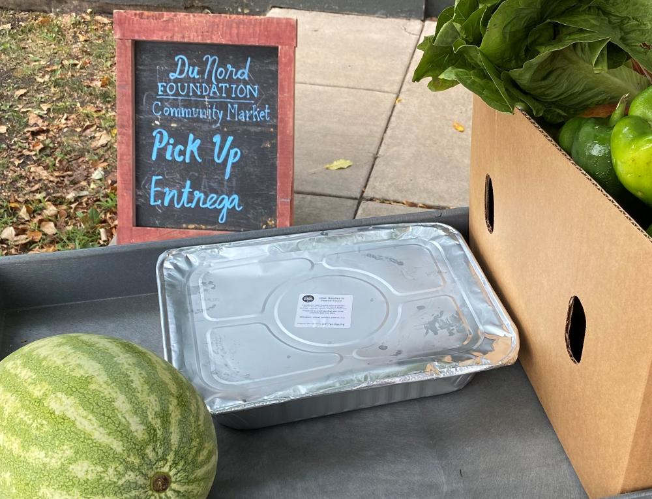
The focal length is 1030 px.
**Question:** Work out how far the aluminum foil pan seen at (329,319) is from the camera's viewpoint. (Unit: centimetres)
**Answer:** 156.2 cm

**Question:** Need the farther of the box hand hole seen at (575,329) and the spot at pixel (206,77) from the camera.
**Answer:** The spot at pixel (206,77)

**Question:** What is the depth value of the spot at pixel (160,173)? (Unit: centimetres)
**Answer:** 198.2 cm

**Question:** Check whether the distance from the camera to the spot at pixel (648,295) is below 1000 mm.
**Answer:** No

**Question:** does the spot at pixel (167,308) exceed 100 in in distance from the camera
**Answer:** No

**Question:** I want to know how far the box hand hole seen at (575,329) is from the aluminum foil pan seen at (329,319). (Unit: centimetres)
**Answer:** 36.8 cm

